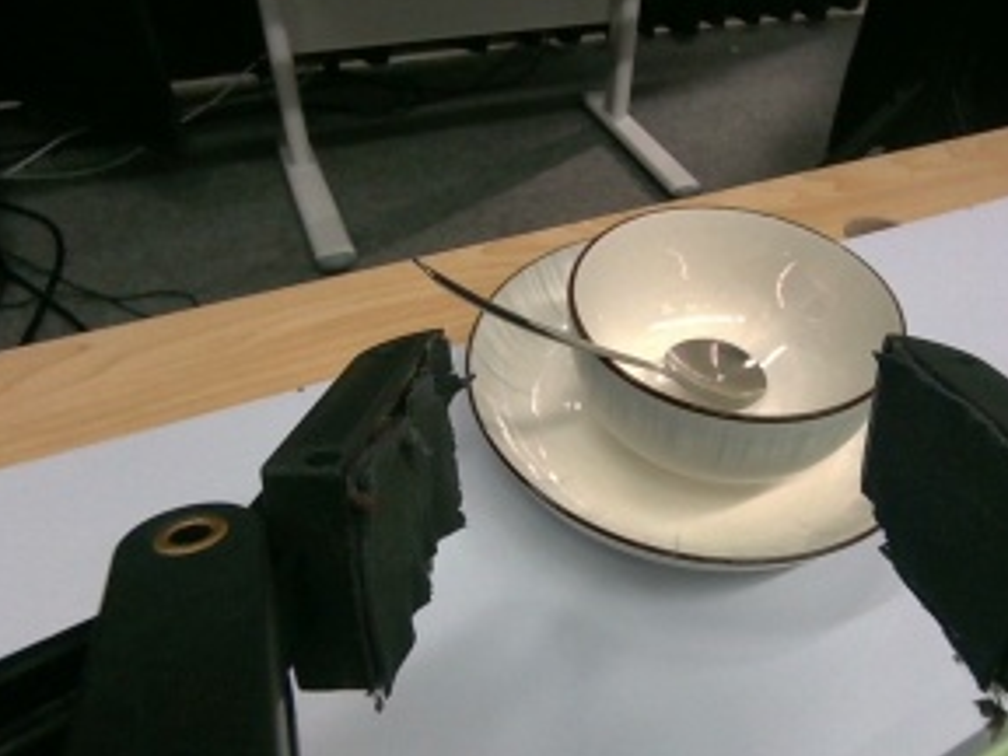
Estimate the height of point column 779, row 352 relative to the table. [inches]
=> 1.5 in
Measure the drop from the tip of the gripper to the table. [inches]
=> 5.9 in
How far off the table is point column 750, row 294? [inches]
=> 2.0 in
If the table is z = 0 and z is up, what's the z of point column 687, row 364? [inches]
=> 1.3 in
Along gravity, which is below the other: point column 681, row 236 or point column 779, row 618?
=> Point column 779, row 618
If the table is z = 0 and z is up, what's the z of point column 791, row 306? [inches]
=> 2.0 in
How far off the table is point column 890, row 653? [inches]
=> 0.0 in
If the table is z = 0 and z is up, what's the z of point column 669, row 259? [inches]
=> 2.4 in
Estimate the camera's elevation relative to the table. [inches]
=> 9.1 in
